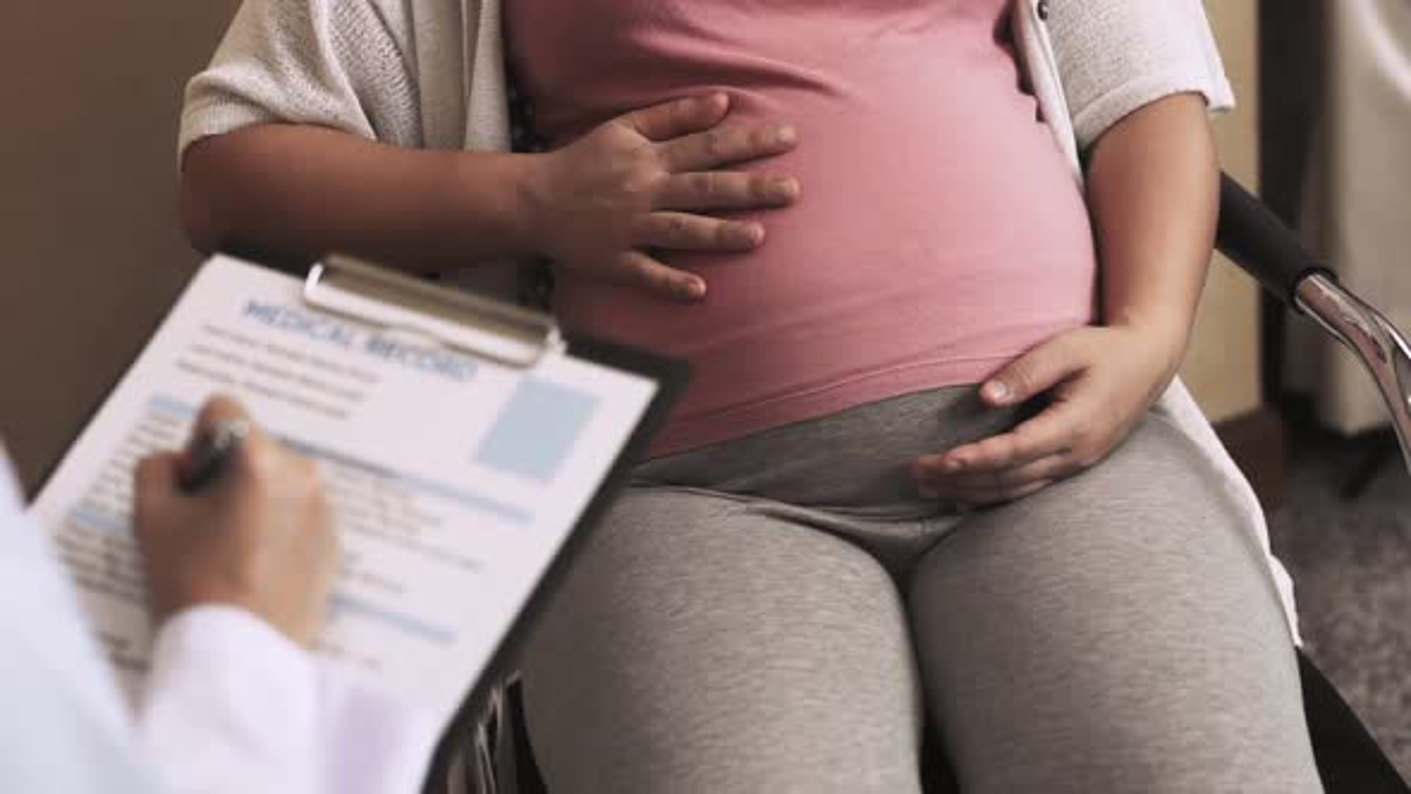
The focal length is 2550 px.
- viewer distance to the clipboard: 116 centimetres.
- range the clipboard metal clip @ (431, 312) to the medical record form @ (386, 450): 8 centimetres.
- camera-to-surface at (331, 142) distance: 148 centimetres.
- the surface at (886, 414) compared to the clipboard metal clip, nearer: The clipboard metal clip.
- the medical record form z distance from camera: 112 centimetres.
